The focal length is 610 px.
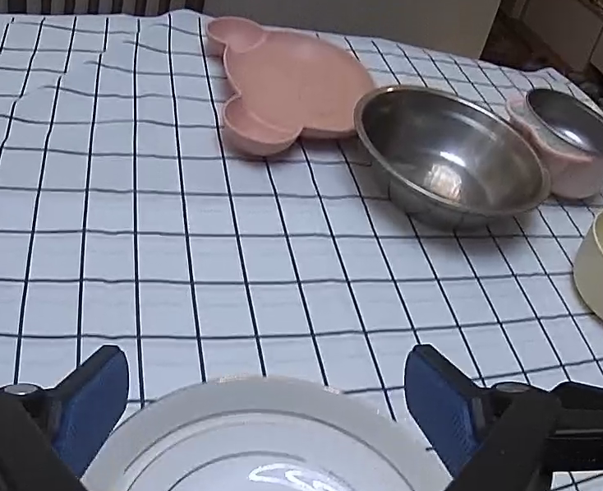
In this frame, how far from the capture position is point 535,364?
44.4cm

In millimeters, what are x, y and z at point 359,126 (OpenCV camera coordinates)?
(50, -102, 525)

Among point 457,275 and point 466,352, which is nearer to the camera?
point 466,352

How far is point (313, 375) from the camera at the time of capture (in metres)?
0.40

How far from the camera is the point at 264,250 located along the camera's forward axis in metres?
0.47

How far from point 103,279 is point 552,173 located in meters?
0.43

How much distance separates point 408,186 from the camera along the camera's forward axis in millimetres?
482

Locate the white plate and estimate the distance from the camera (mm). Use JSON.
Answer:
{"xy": [267, 451], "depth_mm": 328}

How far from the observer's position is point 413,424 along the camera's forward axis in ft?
1.26

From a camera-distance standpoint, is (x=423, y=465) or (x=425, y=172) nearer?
(x=423, y=465)

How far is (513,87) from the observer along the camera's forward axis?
2.632 feet

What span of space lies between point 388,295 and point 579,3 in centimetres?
290.1

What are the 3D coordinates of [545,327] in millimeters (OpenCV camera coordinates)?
(201, 69, 476)

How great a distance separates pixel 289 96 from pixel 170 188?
0.647 feet

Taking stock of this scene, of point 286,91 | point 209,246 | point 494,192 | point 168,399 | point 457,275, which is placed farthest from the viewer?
point 286,91

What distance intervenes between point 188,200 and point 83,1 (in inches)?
38.49

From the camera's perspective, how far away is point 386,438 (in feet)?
1.10

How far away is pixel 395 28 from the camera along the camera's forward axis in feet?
4.92
